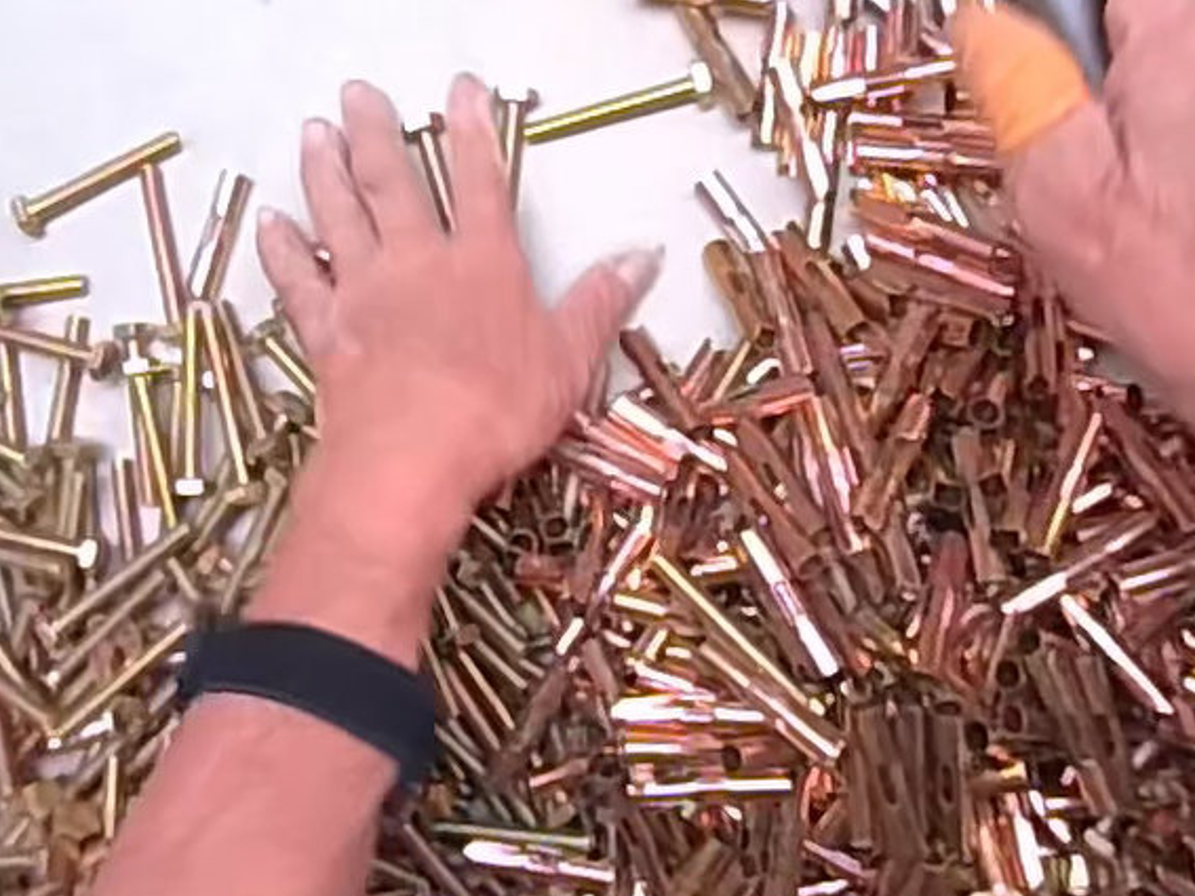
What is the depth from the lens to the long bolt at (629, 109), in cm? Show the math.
Edge pixels: (524, 139), (712, 79)
Real span parallel to the image plane ~ 6.8 cm
Apparent span = sqrt((712 - 524)**2 + (139 - 79)**2) = 197 px
Focal length ~ 1290 px
Depth = focal length * real span / apparent span = 1290 * 6.8 / 197 = 44.5 cm
